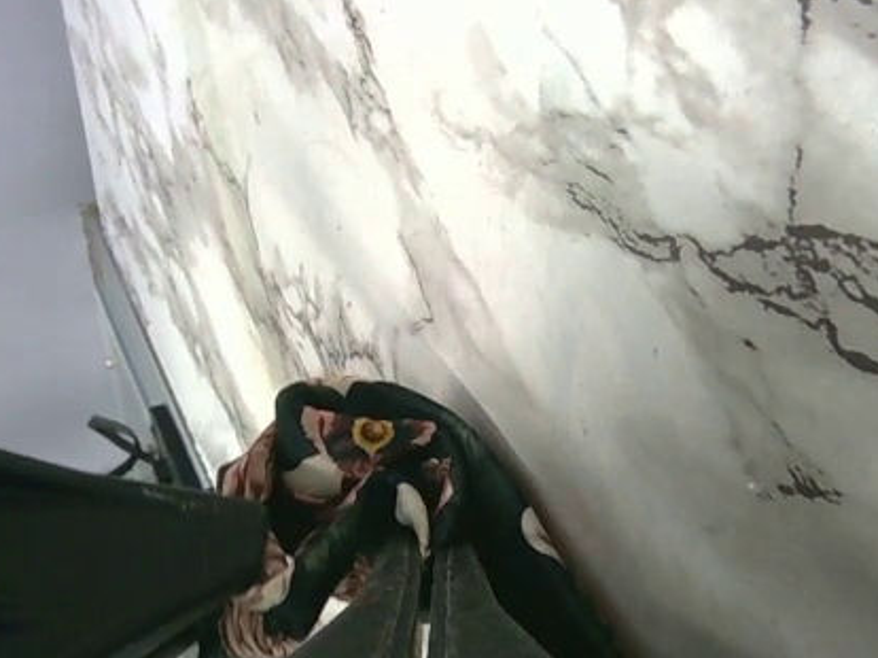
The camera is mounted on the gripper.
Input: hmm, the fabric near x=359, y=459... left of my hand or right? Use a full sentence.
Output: Compared with the jaws, the fabric near x=359, y=459 is off to the left.
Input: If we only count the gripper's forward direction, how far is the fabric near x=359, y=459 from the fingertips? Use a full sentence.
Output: The fabric near x=359, y=459 lies ahead of the gripper tips, along the gripper axis, by 9 mm.
